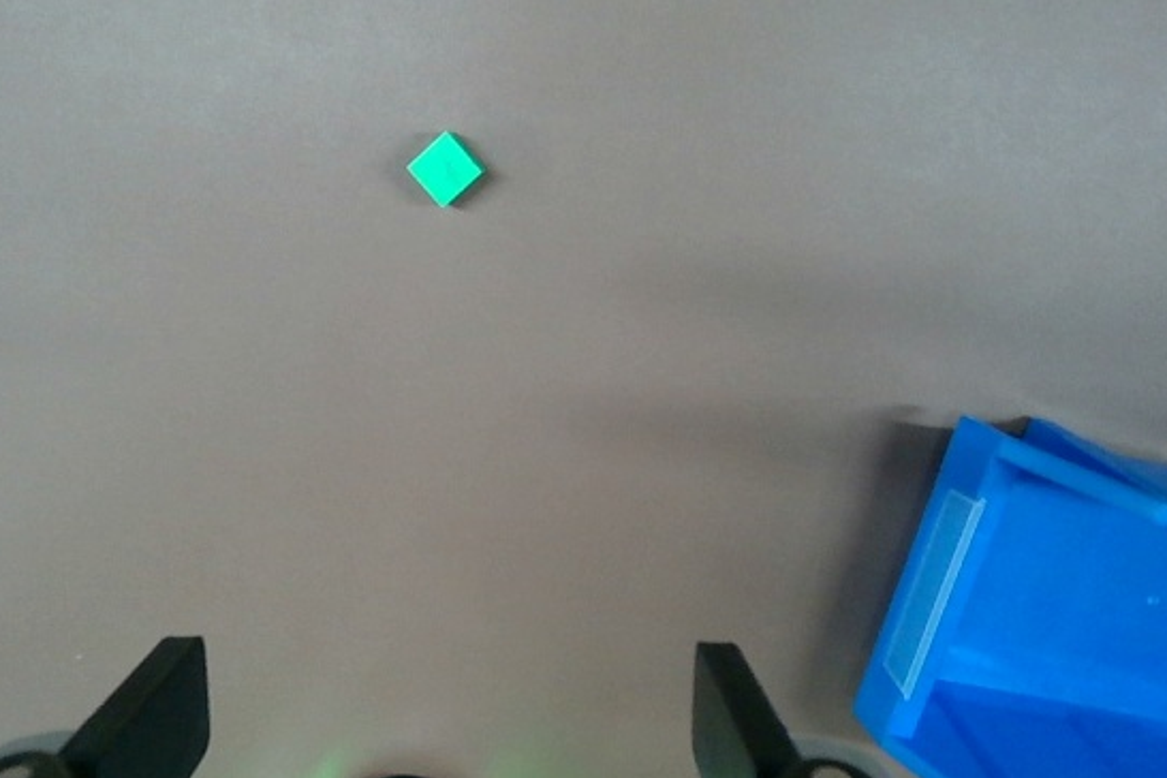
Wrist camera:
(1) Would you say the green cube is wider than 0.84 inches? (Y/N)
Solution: Y.
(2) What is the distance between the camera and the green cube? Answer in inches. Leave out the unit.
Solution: 20.7
